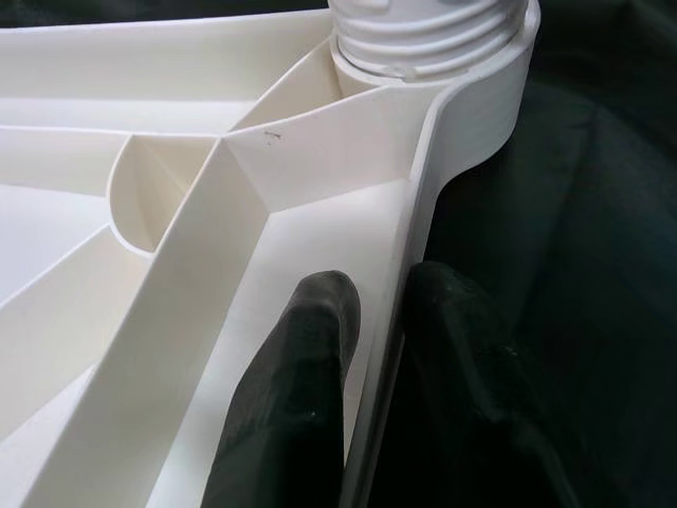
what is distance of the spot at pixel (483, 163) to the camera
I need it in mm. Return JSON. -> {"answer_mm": 135}
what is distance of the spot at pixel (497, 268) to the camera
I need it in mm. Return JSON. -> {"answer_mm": 115}
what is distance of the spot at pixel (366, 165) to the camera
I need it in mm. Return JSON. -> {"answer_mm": 126}
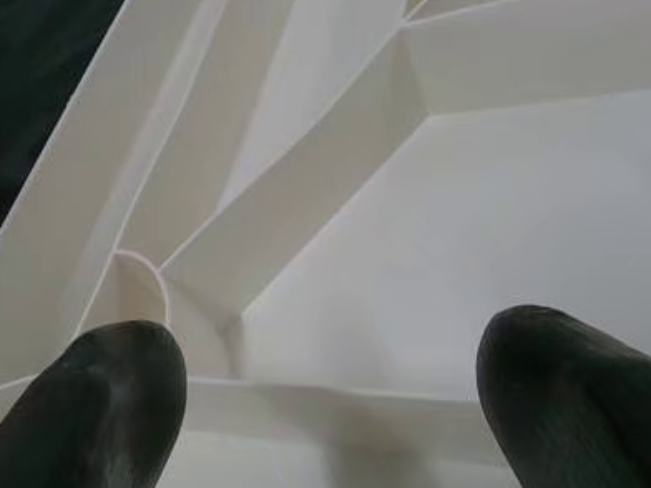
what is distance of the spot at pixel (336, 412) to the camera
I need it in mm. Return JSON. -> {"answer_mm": 143}
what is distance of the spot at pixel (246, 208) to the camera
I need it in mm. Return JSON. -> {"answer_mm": 176}
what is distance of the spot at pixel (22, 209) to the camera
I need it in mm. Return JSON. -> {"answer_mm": 210}
